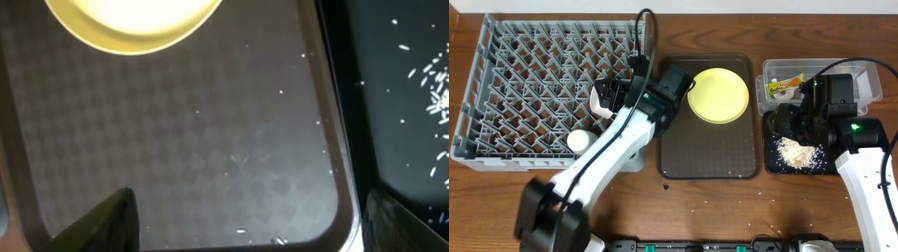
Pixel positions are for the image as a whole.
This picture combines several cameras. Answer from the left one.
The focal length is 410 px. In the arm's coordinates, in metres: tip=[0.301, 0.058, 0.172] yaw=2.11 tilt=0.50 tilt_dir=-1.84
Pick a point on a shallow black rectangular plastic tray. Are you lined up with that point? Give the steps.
Shallow black rectangular plastic tray: pixel (399, 15)
Where the gripper would land: (342, 115)
Error right in the picture ≈ 0.031 m
Error up in the picture ≈ 0.060 m
Picture right, in the arm's axes = (cos(yaw), sin(yaw)) = (cos(2.11), sin(2.11)) = (-0.513, 0.858)
Picture up, in the arm's axes = (-sin(yaw), cos(yaw)) = (-0.858, -0.513)
Move = error right × picture right + error up × picture up = 0.031 × (-0.513, 0.858) + 0.060 × (-0.858, -0.513) = (-0.067, -0.004) m
Goal = tip + move = (0.301, 0.058) + (-0.067, -0.004) = (0.234, 0.054) m
Distance to move = √((-0.067)² + (-0.004)²) = 0.067 m
Lined up (within 0.02 m)? 0.067 ≥ 0.02, so no
